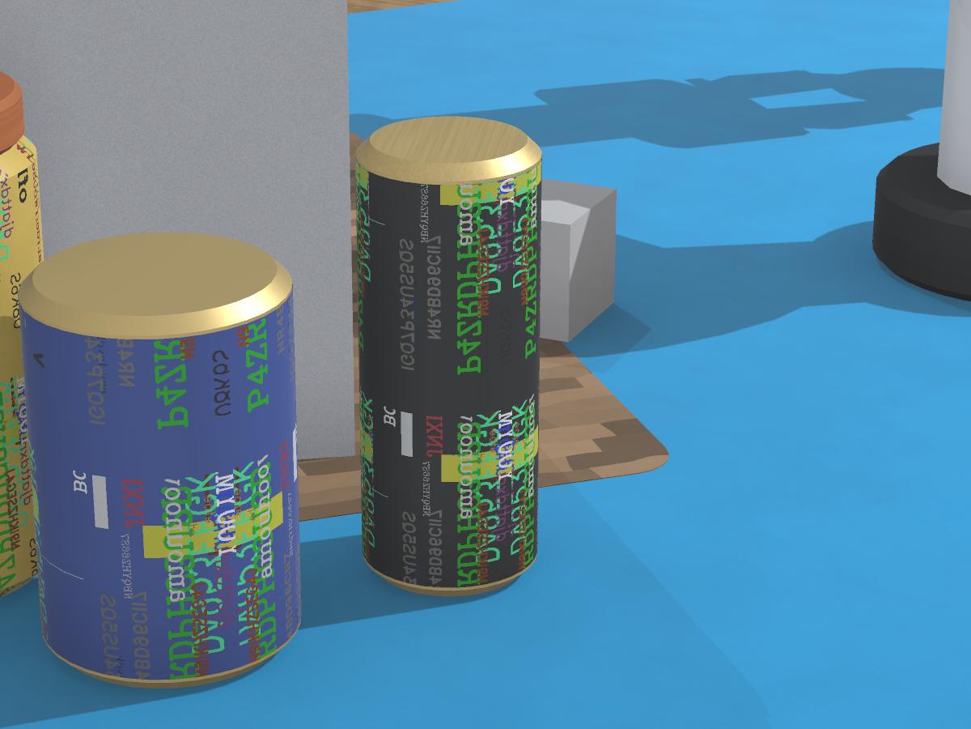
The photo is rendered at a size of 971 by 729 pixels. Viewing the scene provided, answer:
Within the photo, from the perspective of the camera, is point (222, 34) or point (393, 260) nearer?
point (393, 260)

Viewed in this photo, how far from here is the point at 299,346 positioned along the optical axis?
2.712ft

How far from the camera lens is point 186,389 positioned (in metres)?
0.665

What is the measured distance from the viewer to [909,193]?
991mm

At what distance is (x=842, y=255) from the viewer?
1.029 metres

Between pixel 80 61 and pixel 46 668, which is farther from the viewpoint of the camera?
pixel 80 61

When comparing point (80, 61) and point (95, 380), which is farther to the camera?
point (80, 61)

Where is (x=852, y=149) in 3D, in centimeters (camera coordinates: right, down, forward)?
(16.8, -9.8, 116.1)

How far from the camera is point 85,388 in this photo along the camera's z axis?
0.666 meters

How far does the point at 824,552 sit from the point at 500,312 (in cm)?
13.8

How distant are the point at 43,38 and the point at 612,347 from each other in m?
0.260

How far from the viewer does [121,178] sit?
0.795 m

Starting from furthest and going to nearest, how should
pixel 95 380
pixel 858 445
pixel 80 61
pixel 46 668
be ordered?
pixel 858 445
pixel 80 61
pixel 46 668
pixel 95 380

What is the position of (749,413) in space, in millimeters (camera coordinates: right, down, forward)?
(91, 17, 879)

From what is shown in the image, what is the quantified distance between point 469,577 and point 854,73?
23.79 inches

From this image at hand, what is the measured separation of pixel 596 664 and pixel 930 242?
1.075ft

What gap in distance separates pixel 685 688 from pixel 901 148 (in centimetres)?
51.6

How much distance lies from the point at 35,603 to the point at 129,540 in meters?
0.080

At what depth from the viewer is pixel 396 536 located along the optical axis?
74.5cm

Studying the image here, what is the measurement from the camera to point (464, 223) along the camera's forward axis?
2.310 ft

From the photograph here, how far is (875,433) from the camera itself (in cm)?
86.3

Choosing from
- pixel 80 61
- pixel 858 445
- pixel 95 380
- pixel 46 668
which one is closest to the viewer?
pixel 95 380

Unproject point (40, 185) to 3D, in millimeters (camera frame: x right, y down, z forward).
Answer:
(-138, -56, 791)
